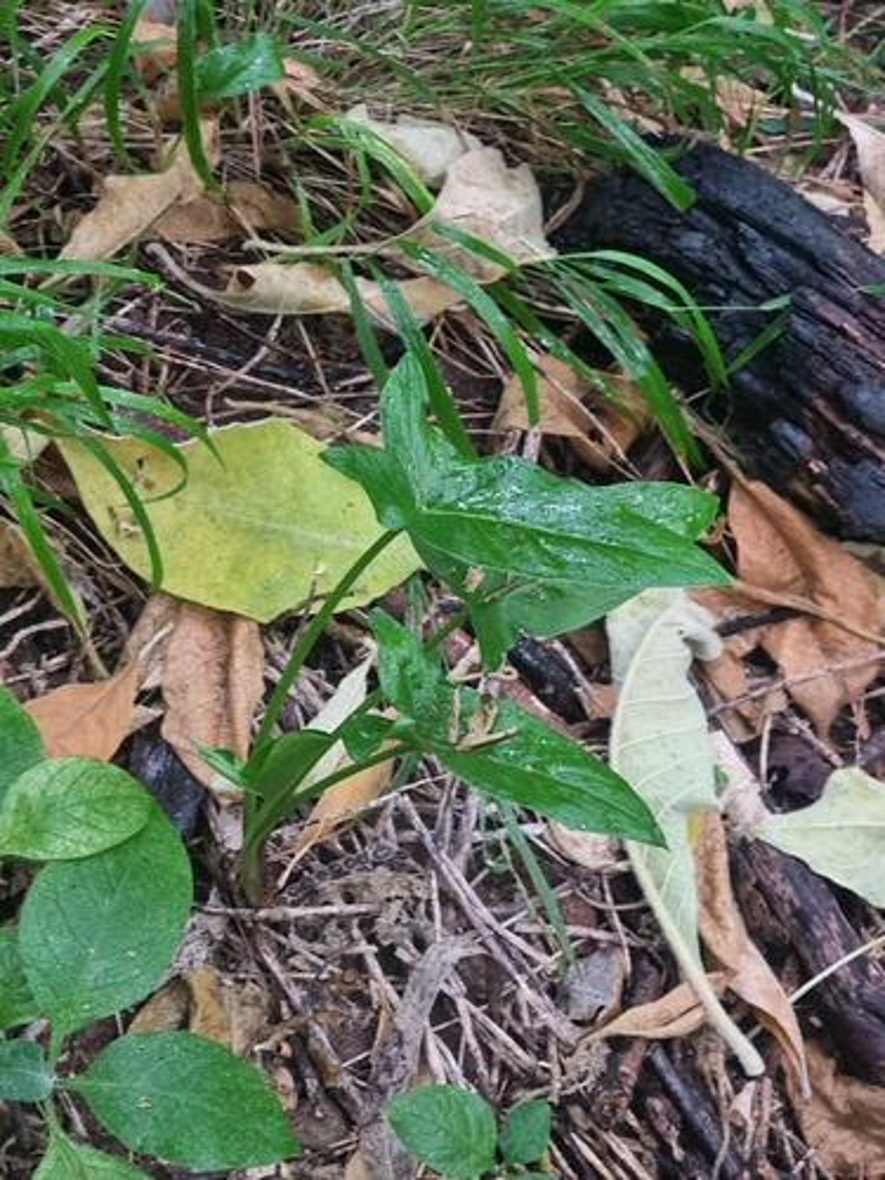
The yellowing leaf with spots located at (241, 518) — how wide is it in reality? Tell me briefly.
Something like 0.07m.
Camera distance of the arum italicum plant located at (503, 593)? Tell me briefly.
Maybe 0.52m.
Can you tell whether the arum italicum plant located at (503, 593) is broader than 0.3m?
Nope.
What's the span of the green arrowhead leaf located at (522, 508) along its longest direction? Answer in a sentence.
I'd put the green arrowhead leaf located at (522, 508) at 0.12m.
